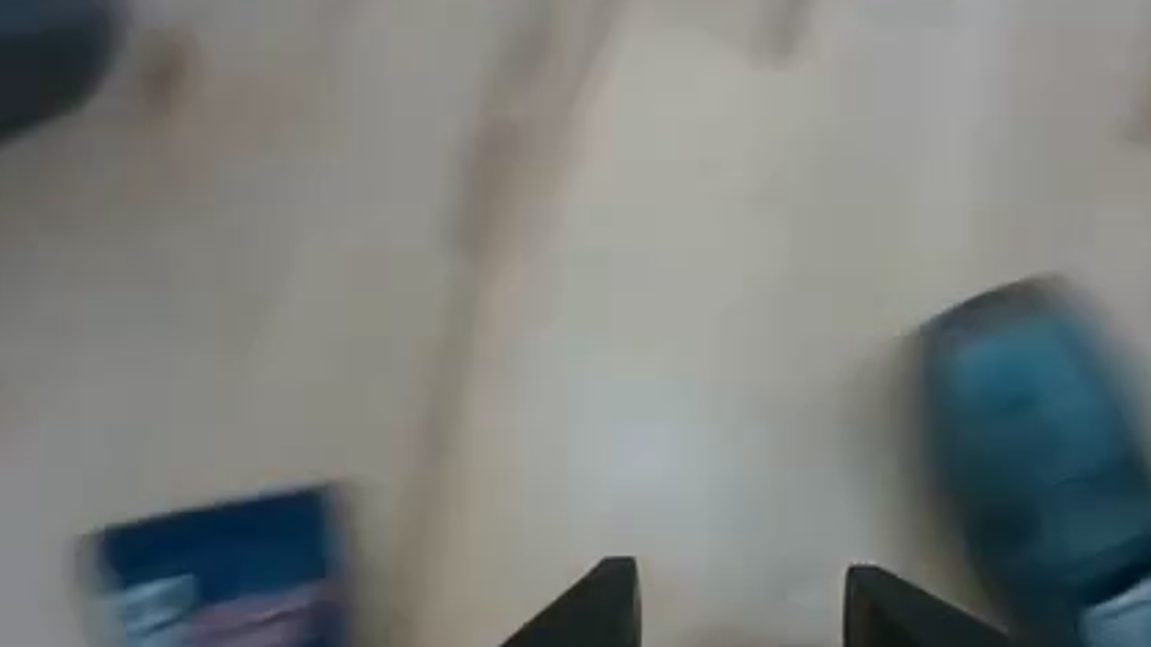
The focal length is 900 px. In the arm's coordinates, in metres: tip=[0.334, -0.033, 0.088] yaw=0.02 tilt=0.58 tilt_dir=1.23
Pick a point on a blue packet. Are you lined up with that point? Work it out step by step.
Blue packet: pixel (216, 629)
Spot straight below the gripper: (629, 604)
Offset right in the image ≈ -0.076 m
Offset up in the image ≈ -0.004 m
Image right, in the arm's axes = (cos(yaw), sin(yaw)) = (cos(0.02), sin(0.02)) = (1.000, 0.020)
Image up, in the arm's axes = (-sin(yaw), cos(yaw)) = (-0.020, 1.000)
Move = offset right × image right + offset up × image up = -0.076 × (1.000, 0.020) + (-0.004) × (-0.020, 1.000) = (-0.076, -0.006) m
Goal = tip + move = (0.334, -0.033) + (-0.076, -0.006) = (0.258, -0.039) m
Length of the move = √((-0.076)² + (-0.006)²) = 0.076 m
Lined up (within 0.02 m)? 0.076 ≥ 0.02, so no
